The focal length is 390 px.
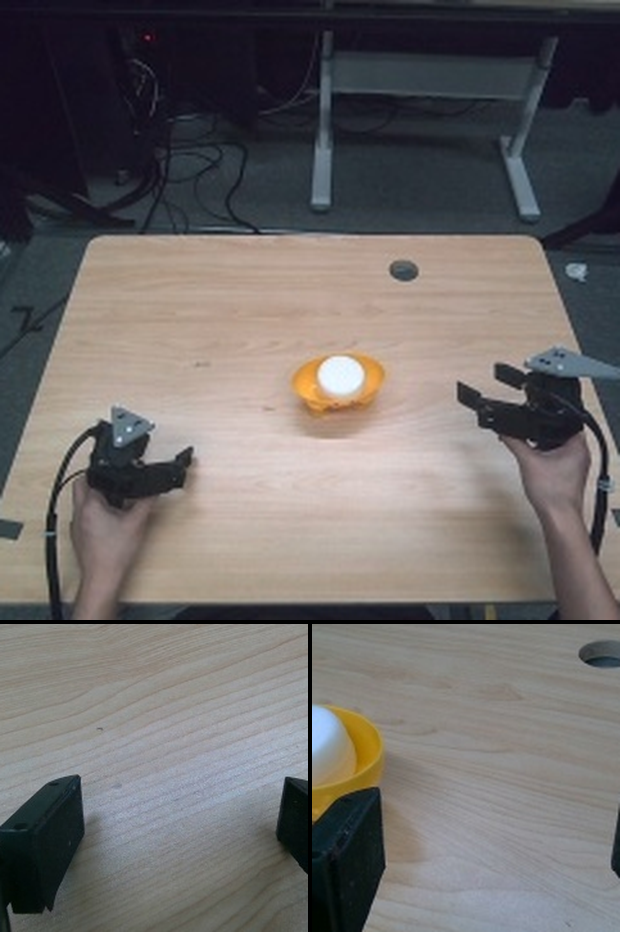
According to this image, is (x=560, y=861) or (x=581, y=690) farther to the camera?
(x=581, y=690)

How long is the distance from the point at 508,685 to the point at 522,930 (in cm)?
22.0

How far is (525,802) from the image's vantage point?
249mm

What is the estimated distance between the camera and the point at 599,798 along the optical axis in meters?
0.24

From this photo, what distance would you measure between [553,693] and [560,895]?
0.18 meters

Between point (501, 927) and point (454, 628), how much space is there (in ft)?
1.12

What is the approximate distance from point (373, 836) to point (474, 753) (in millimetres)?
195

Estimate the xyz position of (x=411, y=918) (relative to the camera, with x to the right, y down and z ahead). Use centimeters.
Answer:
(-2.9, 7.5, 20.2)

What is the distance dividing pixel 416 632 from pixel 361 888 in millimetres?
403

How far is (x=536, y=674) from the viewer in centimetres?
35.0

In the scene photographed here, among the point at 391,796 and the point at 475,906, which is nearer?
the point at 475,906

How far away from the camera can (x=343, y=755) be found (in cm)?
22.5

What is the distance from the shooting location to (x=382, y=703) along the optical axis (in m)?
0.35

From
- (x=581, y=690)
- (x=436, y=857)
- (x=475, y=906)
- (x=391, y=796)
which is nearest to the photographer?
(x=475, y=906)

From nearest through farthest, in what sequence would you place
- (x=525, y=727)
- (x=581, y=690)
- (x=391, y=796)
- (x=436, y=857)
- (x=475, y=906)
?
(x=475, y=906) → (x=436, y=857) → (x=391, y=796) → (x=525, y=727) → (x=581, y=690)

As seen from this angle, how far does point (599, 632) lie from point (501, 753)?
196 mm

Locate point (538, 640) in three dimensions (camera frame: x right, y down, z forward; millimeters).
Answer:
(72, -134, 392)

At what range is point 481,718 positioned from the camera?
1.036ft

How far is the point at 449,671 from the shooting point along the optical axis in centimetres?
37.2

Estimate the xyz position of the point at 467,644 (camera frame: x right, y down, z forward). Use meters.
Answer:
(0.001, -0.135, 0.405)

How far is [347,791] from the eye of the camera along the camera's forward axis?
0.679 feet

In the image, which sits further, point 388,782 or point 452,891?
point 388,782

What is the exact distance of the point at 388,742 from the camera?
309 millimetres
